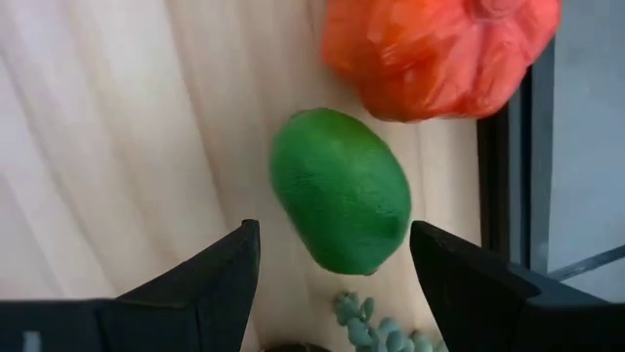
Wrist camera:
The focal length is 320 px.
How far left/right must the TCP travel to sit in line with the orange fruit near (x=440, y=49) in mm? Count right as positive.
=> 26
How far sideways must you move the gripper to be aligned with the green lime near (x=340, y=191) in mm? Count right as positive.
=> -1
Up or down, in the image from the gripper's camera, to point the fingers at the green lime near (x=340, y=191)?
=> up
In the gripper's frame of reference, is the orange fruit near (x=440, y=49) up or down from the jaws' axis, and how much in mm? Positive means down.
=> -58
